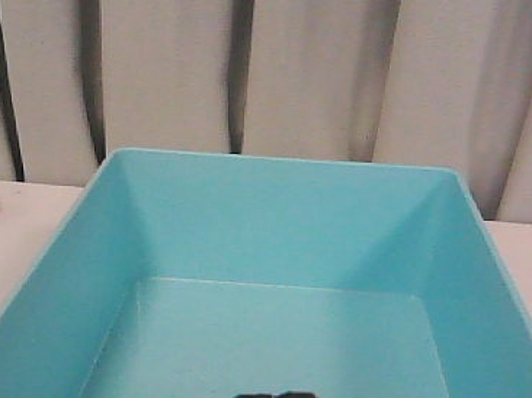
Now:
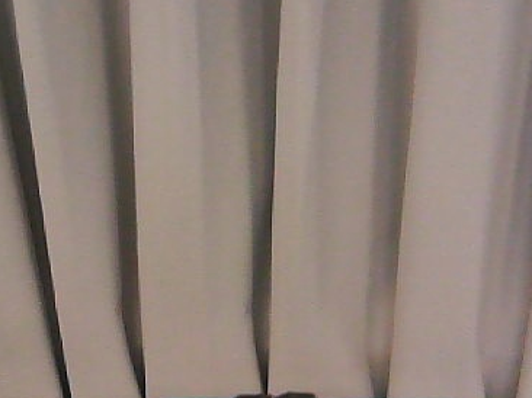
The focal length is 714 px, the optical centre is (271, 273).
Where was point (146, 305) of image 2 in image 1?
[107, 65]
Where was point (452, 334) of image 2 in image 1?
[444, 120]
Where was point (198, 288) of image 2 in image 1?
[167, 46]
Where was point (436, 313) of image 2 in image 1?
[430, 92]
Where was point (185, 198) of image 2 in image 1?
out of view
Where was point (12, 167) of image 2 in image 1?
out of view
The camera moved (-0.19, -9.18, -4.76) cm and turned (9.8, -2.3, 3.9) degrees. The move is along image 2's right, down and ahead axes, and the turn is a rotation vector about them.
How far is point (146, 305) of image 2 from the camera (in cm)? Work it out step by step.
Same point in image 1: (107, 65)
Lens distortion: small
With the camera's turn undone = (107, 65) rotated by (-9.8, 2.3, -3.9) degrees = (133, 204)
Parallax in y = 204 - 305 = -101 px
Pixels from centre = 204 - 273 = -69 px
Depth = (focal length * move down - pixels from centre * move ahead) / parallax = (714 * (-9.18) - (-69) * (-4.76)) / (-101) = (-6554.52 - 328.44) / (-101) = -6882.96 / (-101) = 68.1 cm
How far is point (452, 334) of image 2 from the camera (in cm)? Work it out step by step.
Same point in image 1: (444, 120)
Lens distortion: small
With the camera's turn undone = (444, 120) rotated by (-9.8, 2.3, -3.9) degrees = (464, 231)
Parallax in y = 231 - 334 = -103 px
Pixels from centre = 231 - 273 = -42 px
Depth = (focal length * move down - pixels from centre * move ahead) / parallax = (714 * (-9.18) - (-42) * (-4.76)) / (-103) = (-6554.52 - 199.92) / (-103) = -6754.44 / (-103) = 65.6 cm
